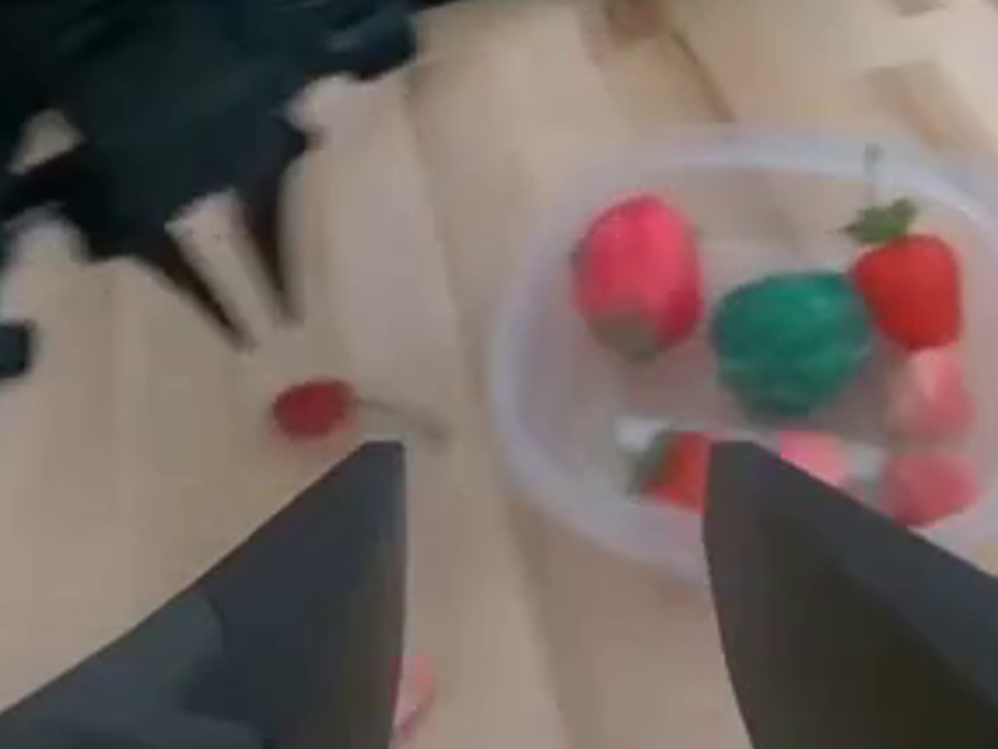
Prompt: How about the produce seen at x=789, y=327, does it exceed 130 mm across? Answer yes or no.
Response: No.

Prompt: Camera-to-pink fruit seen at x=929, y=404 range? Tell me briefly.
Response: 375 mm, roughly.

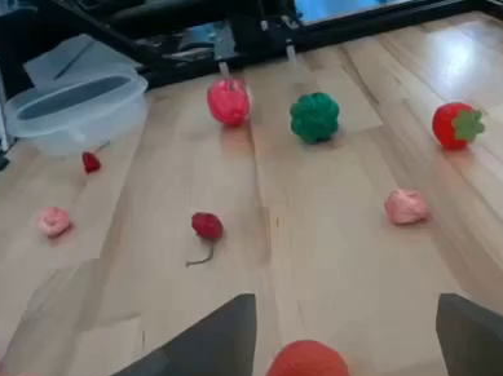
Prompt: How about the red fruit seen at x=229, y=104, does it exceed 24 mm across? Answer yes or no.
Response: Yes.

Prompt: Camera-to-red toy strawberry seen at x=455, y=122 range? Tell me briefly.
Response: 344 mm, roughly.

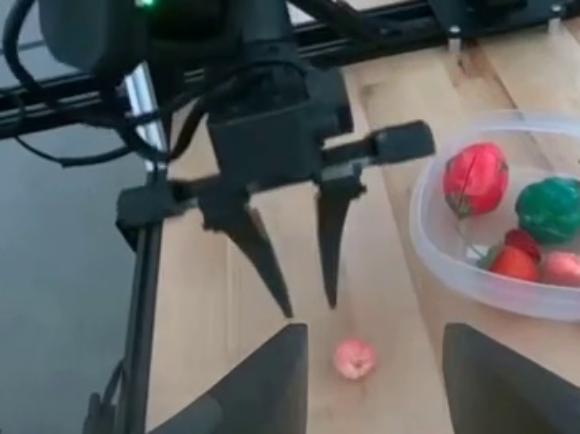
Prompt: Camera-to-pink fruit seen at x=353, y=355 range? Tell me briefly.
Response: 347 mm, roughly.

